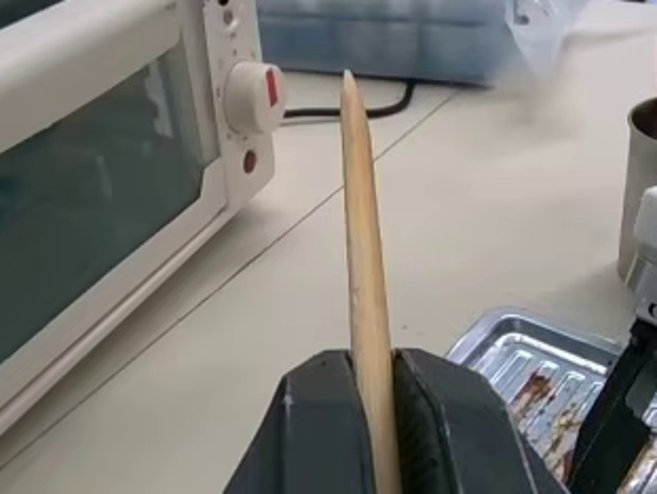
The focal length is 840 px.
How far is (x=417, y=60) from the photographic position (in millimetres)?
672

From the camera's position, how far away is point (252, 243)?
485 mm

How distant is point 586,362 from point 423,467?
31.6 cm

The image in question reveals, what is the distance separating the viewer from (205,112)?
43.0cm

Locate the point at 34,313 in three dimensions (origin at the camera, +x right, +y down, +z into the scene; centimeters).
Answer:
(-12.4, 2.8, 34.7)

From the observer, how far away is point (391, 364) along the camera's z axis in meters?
0.094

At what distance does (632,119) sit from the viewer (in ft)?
1.357

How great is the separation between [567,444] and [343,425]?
0.277 metres

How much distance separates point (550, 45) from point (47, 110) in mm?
422

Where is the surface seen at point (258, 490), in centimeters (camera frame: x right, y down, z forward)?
(-0.6, 2.1, 7.0)

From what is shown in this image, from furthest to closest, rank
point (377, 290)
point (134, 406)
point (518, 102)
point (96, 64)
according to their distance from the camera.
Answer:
1. point (518, 102)
2. point (134, 406)
3. point (96, 64)
4. point (377, 290)

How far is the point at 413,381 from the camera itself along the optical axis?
85 mm

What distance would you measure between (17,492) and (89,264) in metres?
0.104

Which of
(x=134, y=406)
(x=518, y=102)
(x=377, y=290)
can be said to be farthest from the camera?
(x=518, y=102)

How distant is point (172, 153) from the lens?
0.420 m

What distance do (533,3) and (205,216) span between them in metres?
0.302

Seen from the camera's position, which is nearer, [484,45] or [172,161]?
[172,161]

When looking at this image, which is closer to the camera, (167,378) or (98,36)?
(98,36)

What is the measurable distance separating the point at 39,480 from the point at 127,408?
0.169ft

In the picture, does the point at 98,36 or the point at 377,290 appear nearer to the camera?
the point at 377,290

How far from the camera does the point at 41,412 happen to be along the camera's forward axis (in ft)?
1.212

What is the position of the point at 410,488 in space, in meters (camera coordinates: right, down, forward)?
(0.008, 0.023, 0.077)

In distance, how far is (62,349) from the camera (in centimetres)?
35.5
